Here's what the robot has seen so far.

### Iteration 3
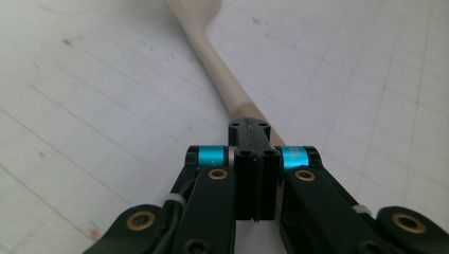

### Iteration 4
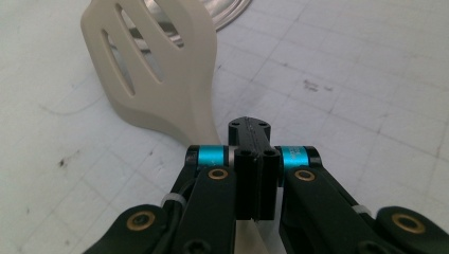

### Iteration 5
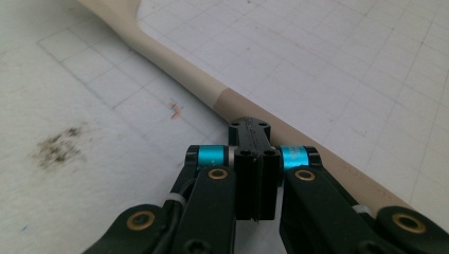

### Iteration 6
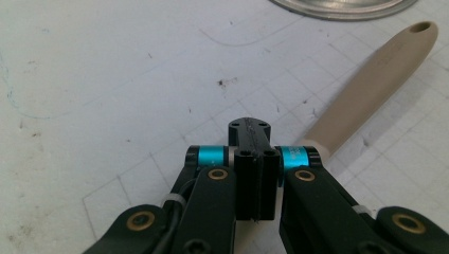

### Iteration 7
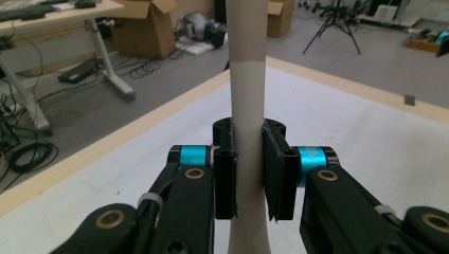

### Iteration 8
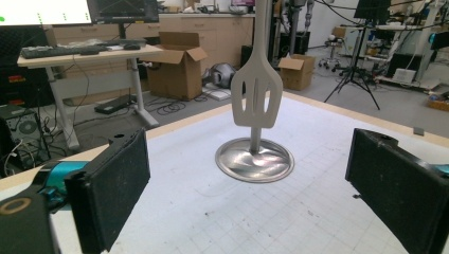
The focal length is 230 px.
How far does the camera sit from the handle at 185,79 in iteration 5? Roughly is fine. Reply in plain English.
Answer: Depth: 13 cm.
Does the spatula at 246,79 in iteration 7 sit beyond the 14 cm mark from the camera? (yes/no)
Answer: No.
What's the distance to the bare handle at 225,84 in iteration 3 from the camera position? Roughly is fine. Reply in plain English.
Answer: Depth: 14 cm.
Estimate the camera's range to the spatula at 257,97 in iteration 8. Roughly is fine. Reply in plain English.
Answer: About 38 cm from the camera.
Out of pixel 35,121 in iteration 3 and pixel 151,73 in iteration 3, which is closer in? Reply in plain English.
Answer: Pretty sure it's pixel 35,121 in iteration 3.
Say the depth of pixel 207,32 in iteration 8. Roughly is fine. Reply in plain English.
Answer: About 298 cm.
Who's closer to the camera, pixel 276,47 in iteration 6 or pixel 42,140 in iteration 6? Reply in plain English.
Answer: Pixel 42,140 in iteration 6 is the nearer one.
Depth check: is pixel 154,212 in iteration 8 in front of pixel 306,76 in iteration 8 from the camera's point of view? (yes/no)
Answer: Yes.
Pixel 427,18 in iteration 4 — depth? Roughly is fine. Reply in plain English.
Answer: Roughly 14 cm.
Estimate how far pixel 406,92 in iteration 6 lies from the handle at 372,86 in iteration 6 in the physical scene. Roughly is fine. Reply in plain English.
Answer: Roughly 3 cm.
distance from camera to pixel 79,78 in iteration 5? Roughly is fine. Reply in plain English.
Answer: That's 13 cm.
